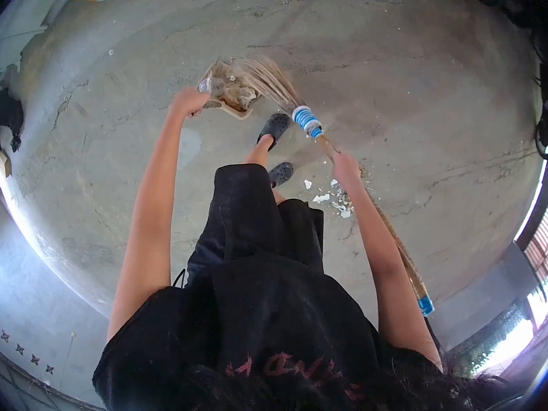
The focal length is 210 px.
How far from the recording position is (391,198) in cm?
124.5

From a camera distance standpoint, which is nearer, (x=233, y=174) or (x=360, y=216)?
(x=360, y=216)

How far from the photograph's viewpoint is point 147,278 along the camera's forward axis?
187 millimetres

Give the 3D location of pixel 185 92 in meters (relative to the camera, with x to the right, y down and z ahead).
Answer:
(-0.167, -0.218, 0.336)

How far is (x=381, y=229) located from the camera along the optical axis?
373 mm

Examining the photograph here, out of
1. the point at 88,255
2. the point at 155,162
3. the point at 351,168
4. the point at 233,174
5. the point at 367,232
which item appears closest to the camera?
the point at 155,162

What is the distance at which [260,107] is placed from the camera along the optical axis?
3.115ft

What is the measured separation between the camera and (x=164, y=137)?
30.1cm

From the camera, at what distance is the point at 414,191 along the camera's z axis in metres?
1.24

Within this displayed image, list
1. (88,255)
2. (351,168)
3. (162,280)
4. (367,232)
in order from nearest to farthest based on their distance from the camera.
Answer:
(162,280)
(367,232)
(351,168)
(88,255)

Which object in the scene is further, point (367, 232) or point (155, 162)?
point (367, 232)

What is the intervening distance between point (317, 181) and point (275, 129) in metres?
0.40

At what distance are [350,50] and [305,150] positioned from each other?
0.59 metres

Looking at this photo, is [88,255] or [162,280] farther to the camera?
[88,255]

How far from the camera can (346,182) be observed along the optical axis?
462mm

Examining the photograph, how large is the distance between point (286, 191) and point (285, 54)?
2.405 feet

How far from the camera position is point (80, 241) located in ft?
4.45

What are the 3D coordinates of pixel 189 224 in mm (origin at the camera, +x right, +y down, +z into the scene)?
(-551, 123, 1294)

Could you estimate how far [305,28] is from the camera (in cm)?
71.5

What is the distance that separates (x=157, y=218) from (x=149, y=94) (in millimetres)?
972

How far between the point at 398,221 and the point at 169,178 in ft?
5.06

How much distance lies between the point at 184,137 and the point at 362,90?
94.8 cm

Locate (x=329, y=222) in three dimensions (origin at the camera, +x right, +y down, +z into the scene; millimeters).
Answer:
(369, 111, 1371)
